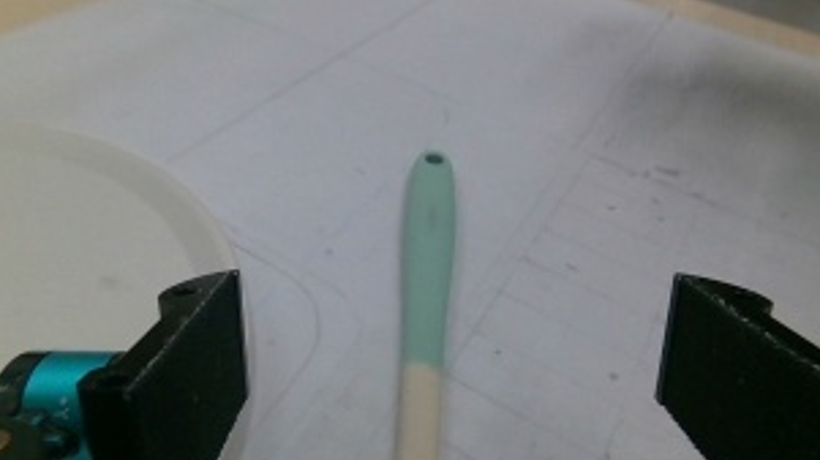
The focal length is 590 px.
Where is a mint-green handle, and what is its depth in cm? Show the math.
Location: (429, 210)
Endpoints: (404, 259), (450, 259)
Span in the image = 450 - 404 = 46 px
Actual span ≈ 1.6 cm
Depth = focal length · actual span / span in the image = 590 · 1.6 / 46 = 20.5 cm
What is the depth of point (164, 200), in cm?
19.3
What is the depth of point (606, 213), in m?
0.23
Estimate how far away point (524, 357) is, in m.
0.18
